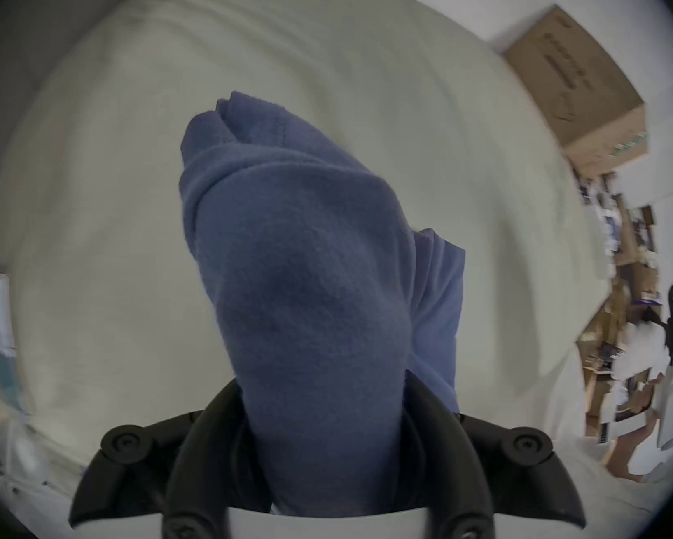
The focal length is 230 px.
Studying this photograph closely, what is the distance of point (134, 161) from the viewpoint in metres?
0.138

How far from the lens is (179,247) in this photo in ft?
0.488

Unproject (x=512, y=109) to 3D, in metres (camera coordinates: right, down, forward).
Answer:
(0.464, -0.403, 0.397)

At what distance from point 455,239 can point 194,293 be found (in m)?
0.253

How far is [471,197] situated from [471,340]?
0.563 feet

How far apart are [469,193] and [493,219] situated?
0.053 meters

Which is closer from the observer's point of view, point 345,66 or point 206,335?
point 206,335

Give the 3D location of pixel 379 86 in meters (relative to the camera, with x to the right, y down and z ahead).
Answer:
(0.057, -0.231, 0.234)

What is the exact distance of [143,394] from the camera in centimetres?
12.4

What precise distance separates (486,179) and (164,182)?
0.381 metres

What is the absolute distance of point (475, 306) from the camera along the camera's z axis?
0.234 metres

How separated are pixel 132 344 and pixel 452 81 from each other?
576 millimetres

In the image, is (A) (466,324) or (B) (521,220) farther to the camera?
(B) (521,220)

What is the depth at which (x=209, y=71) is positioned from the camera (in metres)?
0.166

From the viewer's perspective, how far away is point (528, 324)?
0.274 m

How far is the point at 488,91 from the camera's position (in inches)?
14.27

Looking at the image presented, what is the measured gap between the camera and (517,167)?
12.69 inches

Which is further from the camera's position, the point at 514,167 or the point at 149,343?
the point at 514,167

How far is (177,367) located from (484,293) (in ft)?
1.023

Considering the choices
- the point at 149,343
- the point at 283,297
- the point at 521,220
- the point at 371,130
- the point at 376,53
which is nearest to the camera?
the point at 283,297

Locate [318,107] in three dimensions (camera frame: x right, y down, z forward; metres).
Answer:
(-0.018, -0.164, 0.200)

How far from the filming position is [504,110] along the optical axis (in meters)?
0.370

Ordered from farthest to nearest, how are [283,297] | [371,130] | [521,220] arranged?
[521,220] > [371,130] > [283,297]
